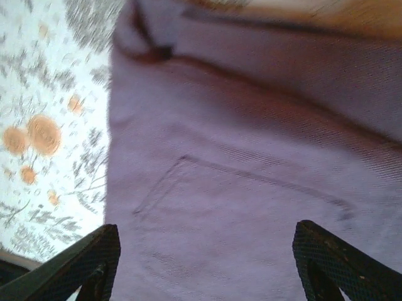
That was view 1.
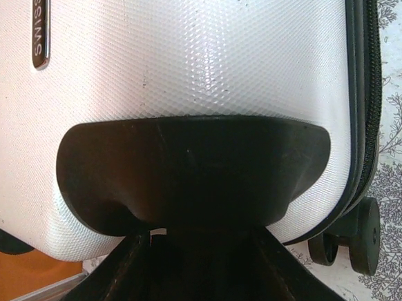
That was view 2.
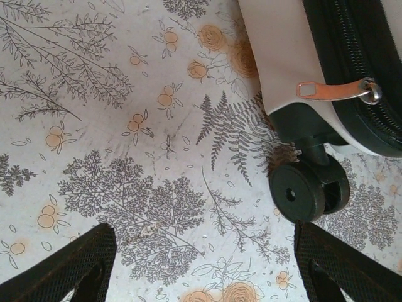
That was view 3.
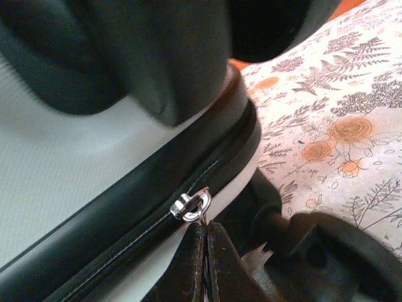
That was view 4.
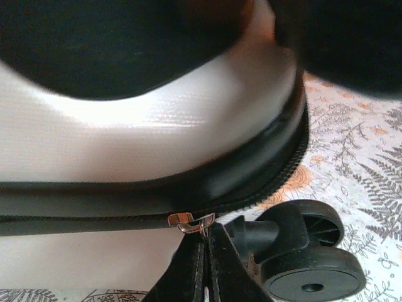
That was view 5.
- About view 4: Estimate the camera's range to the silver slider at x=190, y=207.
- 94 millimetres
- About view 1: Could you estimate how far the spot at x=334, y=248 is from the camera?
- 69 millimetres
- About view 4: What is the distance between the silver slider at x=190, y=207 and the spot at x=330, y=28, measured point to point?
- 524 millimetres
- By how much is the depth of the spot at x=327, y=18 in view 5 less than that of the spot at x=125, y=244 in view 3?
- 150 millimetres
